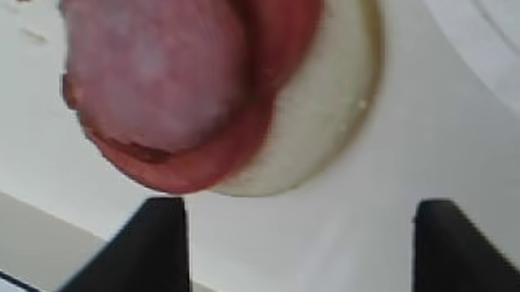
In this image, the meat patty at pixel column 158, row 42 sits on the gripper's left.
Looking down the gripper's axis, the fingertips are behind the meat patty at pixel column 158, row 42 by 77 millimeters.
